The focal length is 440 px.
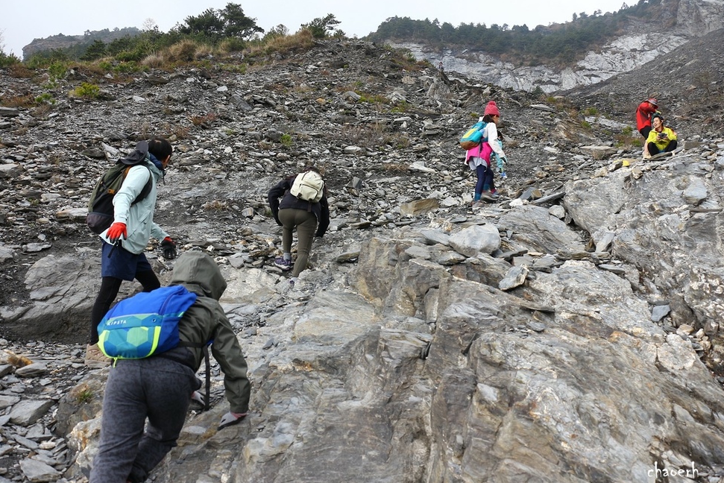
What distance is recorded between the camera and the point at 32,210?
7048 millimetres

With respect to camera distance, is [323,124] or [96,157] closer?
[96,157]

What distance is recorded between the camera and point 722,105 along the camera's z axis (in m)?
15.9

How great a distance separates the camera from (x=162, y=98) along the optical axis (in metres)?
13.2

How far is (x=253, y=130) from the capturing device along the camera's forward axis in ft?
39.7

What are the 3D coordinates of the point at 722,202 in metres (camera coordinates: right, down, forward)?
(3.82, -0.42, 4.64)

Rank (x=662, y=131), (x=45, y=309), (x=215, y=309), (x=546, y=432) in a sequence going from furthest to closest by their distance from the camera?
(x=662, y=131) → (x=45, y=309) → (x=215, y=309) → (x=546, y=432)

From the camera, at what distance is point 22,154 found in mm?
8942

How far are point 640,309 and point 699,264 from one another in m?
0.76

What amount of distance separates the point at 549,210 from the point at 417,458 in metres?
4.68

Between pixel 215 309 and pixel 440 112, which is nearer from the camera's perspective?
pixel 215 309

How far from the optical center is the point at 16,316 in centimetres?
511

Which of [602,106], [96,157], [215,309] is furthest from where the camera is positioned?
[602,106]

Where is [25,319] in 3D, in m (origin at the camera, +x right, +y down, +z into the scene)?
(-3.91, 0.91, 5.10)

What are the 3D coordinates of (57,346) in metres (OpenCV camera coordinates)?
(-3.45, 1.19, 4.97)

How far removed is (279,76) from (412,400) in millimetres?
16691

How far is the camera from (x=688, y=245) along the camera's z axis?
4233mm

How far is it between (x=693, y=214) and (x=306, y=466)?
4.45 metres

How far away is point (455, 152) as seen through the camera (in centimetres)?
1186

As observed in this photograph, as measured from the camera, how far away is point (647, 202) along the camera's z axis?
5234 mm

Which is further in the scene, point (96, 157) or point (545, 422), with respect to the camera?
point (96, 157)

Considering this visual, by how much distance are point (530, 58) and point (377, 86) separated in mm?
38667

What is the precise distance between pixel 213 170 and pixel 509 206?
6276 mm
